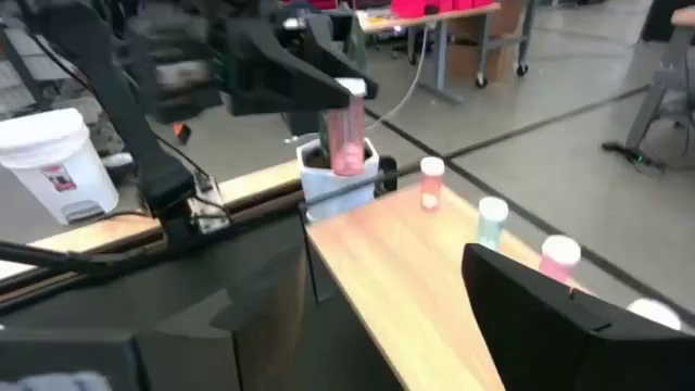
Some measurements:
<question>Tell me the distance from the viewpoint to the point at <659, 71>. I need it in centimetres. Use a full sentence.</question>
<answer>From the lens, the point at <659, 71> is about 199.7 centimetres away.</answer>
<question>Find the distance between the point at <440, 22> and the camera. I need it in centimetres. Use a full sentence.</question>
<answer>The point at <440, 22> appears at a camera distance of 302.1 centimetres.</answer>
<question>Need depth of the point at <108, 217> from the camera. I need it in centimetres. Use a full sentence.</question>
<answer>The camera sees the point at <108, 217> at a depth of 71.7 centimetres.</answer>
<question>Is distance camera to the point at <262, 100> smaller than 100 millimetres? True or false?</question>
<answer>false</answer>
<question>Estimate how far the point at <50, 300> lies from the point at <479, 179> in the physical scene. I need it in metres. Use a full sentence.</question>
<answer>The segment joining the point at <479, 179> and the point at <50, 300> has a length of 2.078 metres.</answer>
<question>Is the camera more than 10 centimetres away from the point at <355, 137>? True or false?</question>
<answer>true</answer>
